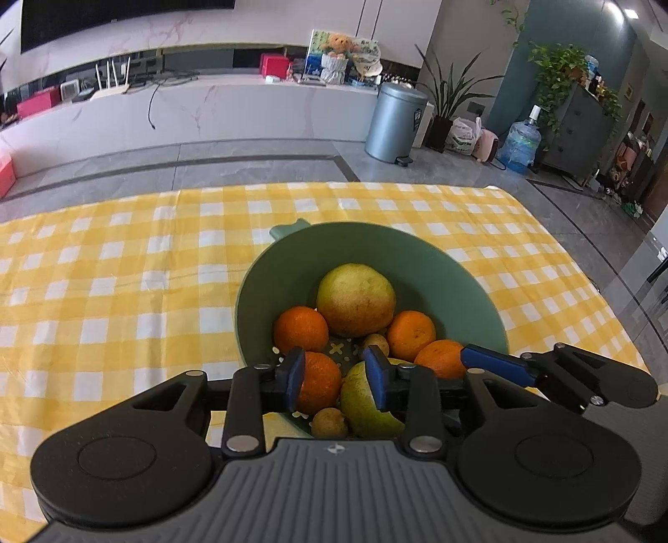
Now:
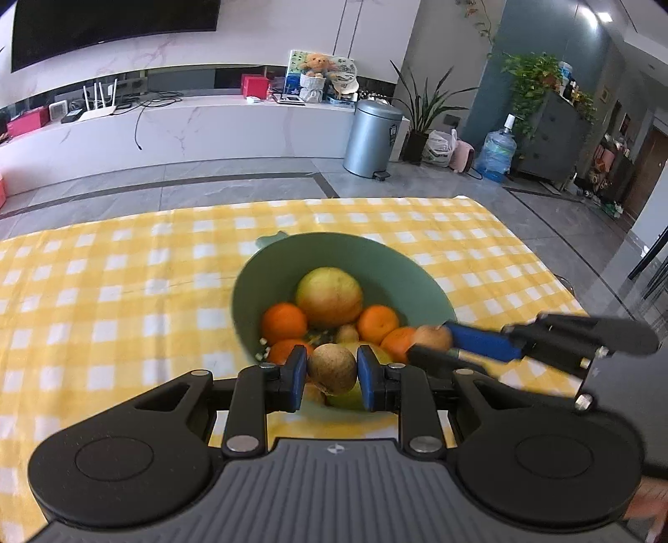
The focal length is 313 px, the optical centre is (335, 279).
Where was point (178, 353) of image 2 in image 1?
[174, 360]
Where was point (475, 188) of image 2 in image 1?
[498, 179]
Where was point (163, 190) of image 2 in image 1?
[177, 170]
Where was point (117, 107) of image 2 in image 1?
[130, 86]
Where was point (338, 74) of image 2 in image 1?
[361, 56]
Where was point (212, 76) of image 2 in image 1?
[230, 55]
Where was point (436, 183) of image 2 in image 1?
[460, 172]
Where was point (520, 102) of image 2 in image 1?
[546, 93]
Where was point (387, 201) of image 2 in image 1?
[417, 187]
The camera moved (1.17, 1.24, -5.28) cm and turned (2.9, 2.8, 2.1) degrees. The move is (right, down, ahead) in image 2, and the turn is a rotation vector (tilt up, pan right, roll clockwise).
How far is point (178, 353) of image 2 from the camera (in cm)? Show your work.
In image 1: (174, 360)
Lens distortion: too large to triangulate
Estimated depth ≈ 27.2 cm
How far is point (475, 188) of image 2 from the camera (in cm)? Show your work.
In image 1: (498, 179)
Lens distortion: too large to triangulate
Estimated depth ≈ 199.0 cm
